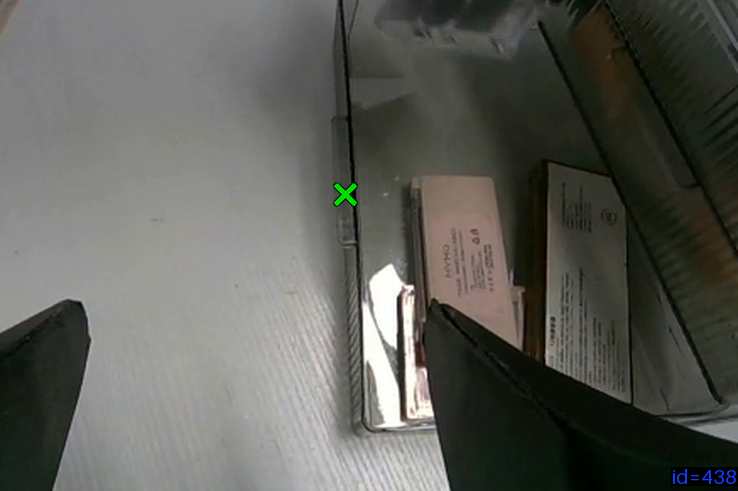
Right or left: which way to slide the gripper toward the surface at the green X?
right
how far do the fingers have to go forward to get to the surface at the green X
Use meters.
Around 0.177 m to go.
